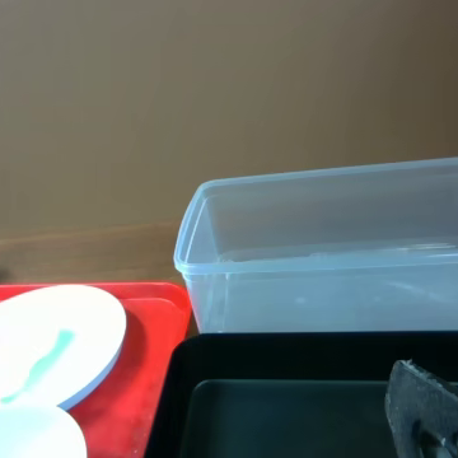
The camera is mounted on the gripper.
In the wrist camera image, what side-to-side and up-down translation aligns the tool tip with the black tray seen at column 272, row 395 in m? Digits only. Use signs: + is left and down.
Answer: (-0.06, 0.18)
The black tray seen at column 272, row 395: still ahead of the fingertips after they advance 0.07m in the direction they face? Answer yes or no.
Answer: yes
